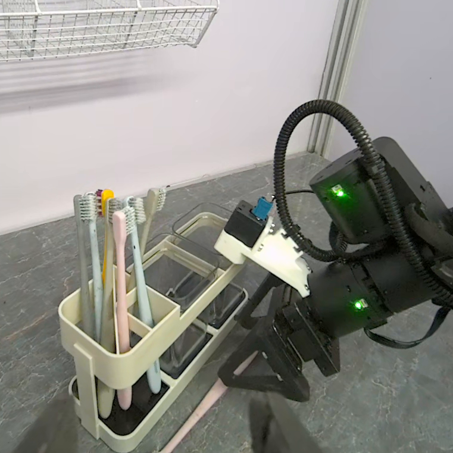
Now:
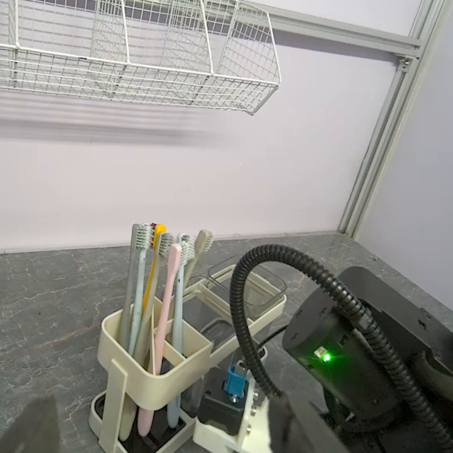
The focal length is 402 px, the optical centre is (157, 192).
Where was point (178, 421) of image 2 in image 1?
[161, 385]
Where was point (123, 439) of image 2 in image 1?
[105, 417]
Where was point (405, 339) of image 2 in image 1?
moved
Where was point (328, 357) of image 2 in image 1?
moved
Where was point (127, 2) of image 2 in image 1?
out of view
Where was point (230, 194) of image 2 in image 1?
[190, 135]
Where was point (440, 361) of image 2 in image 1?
moved
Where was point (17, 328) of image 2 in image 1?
out of view
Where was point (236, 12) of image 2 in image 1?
out of view
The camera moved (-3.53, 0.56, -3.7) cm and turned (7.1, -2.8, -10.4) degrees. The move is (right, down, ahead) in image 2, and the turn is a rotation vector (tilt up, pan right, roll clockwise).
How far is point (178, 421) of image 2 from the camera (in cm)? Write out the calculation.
Same point in image 1: (161, 385)
Lens distortion: small, but non-square pixels can throw off triangulation
Depth ≈ 40.2 cm
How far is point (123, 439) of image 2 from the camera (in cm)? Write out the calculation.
Same point in image 1: (105, 417)
Lens distortion: small, but non-square pixels can throw off triangulation
Depth ≈ 37.0 cm
